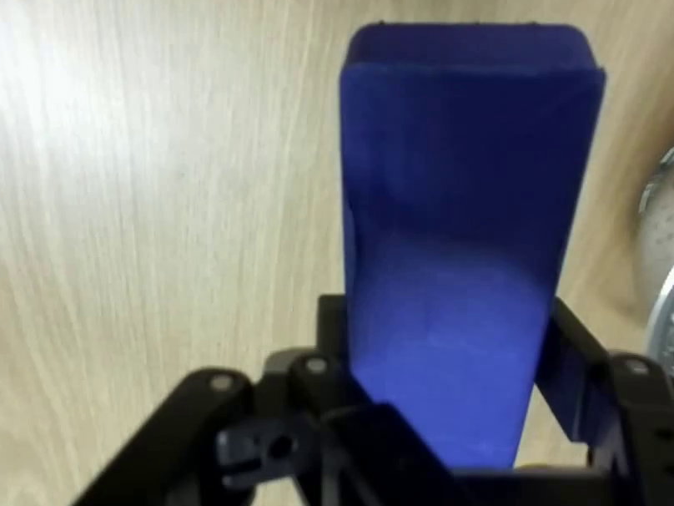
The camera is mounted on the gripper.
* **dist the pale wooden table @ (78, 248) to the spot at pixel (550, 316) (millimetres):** 286
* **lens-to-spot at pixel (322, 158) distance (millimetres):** 353
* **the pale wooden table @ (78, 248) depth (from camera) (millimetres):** 352
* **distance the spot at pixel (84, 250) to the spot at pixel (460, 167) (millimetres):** 283
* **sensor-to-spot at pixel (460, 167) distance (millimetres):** 131
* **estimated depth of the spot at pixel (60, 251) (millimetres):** 350
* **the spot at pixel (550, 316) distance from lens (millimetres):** 149
